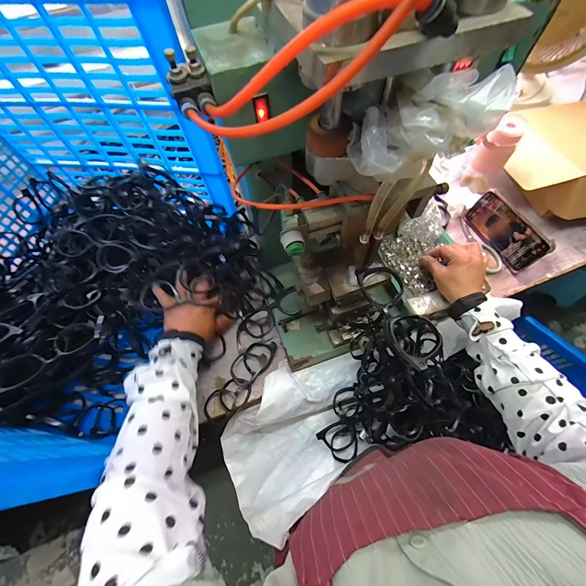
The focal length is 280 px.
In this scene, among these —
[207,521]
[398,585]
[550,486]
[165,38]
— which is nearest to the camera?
[398,585]

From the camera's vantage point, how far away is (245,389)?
1.535 feet

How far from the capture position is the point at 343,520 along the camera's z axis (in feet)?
0.78

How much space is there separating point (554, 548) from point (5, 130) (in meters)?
0.87

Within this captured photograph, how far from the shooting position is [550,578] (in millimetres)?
170

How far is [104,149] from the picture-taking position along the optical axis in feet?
1.58

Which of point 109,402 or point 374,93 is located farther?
point 109,402

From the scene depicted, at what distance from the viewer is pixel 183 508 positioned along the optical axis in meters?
0.25

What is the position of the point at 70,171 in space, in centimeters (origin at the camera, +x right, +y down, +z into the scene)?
(-43.6, -23.8, 54.5)

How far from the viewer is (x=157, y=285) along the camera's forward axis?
45.4 centimetres

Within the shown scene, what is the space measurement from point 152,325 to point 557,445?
0.58 metres

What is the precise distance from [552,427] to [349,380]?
0.831ft

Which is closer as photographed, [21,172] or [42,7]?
[42,7]

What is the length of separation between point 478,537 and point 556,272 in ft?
1.89

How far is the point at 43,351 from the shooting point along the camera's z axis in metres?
0.42

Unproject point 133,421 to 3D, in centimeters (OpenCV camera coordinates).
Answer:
(-17.4, 14.1, 30.4)

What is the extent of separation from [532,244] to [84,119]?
0.80 meters

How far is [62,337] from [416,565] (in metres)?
0.51

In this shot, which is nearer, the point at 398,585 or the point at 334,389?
the point at 398,585

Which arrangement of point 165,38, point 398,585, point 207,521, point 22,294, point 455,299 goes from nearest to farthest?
point 398,585 < point 165,38 < point 455,299 < point 22,294 < point 207,521

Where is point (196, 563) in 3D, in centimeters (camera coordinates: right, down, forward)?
(-7.3, 20.3, 20.8)

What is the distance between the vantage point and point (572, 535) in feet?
0.62

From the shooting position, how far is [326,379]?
18.71 inches
